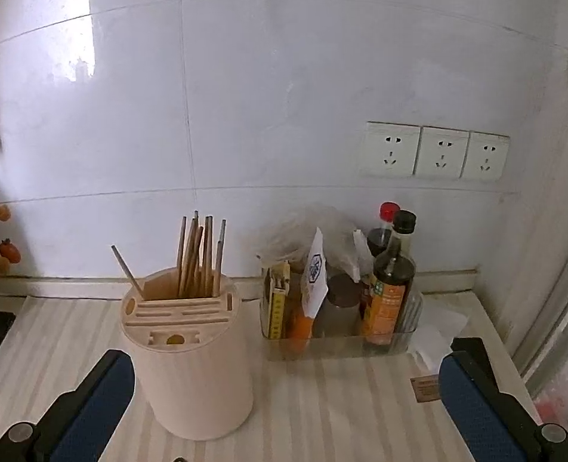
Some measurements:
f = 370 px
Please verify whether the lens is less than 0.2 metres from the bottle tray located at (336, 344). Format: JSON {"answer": false}
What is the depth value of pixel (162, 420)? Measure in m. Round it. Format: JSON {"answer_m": 0.43}
